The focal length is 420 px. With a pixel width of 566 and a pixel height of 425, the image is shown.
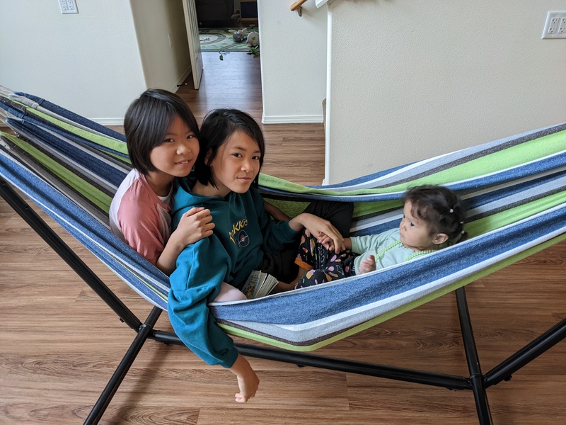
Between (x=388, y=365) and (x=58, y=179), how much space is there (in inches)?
38.9

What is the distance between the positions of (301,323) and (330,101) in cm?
119

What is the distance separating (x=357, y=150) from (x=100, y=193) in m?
1.20

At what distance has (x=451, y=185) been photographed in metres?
1.12

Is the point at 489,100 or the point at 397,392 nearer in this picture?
the point at 397,392

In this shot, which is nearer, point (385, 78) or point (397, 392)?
point (397, 392)

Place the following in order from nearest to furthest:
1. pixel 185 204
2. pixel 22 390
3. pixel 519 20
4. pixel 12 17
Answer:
1. pixel 185 204
2. pixel 22 390
3. pixel 519 20
4. pixel 12 17

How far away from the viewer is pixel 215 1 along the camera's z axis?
580cm

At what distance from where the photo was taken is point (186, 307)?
89cm

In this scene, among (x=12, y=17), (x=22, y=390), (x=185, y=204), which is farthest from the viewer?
(x=12, y=17)

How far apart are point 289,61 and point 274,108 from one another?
1.11 ft

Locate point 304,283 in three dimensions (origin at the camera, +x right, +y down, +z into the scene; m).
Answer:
(0.06, 0.19, 1.11)

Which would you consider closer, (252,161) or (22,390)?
(252,161)

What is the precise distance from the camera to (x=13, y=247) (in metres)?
1.77

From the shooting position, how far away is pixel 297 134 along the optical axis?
2818 mm

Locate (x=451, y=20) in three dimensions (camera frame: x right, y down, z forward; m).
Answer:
(0.64, -0.73, 1.59)

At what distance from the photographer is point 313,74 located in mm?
2826

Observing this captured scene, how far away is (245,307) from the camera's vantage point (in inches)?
35.2

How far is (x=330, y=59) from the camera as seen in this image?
1726 millimetres

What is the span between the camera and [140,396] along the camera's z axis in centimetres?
120

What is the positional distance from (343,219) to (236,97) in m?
2.50

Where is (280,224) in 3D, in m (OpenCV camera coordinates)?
(-0.01, 0.04, 1.28)

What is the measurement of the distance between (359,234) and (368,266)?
0.56 feet
